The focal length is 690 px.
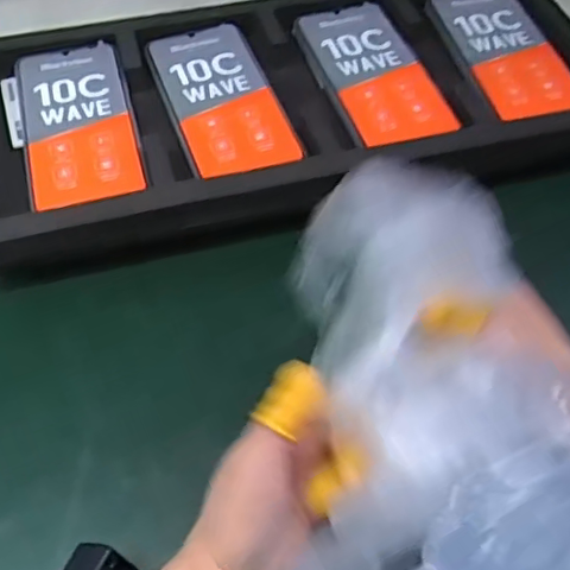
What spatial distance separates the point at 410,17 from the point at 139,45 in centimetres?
22.0

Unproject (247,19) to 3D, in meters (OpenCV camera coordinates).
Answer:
(-0.030, -0.214, 0.566)

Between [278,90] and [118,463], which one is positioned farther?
[278,90]

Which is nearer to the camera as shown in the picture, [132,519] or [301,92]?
[132,519]

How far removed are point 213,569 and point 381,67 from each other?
0.39 meters

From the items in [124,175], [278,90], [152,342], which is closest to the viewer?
[152,342]

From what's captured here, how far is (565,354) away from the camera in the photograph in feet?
1.13

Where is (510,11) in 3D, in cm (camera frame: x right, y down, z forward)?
(18.5, -22.5, 57.3)

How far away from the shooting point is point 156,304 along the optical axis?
445 millimetres

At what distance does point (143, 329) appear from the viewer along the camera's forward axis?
0.44 meters

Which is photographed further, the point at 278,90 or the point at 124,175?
the point at 278,90

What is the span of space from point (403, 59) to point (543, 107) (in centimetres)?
11.7

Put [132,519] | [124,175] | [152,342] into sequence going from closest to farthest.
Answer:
1. [132,519]
2. [152,342]
3. [124,175]

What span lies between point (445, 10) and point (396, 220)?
1.142 feet

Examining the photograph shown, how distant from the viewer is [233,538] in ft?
0.99

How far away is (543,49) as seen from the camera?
0.55 metres

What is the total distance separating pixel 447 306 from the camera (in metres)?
0.34

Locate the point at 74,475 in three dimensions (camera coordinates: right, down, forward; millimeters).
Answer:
(-123, 111, 402)

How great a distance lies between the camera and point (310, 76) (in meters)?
0.55

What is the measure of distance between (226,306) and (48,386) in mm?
123

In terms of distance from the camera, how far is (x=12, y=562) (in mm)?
371

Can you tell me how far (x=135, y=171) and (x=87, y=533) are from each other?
235 mm

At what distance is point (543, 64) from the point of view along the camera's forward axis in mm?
530
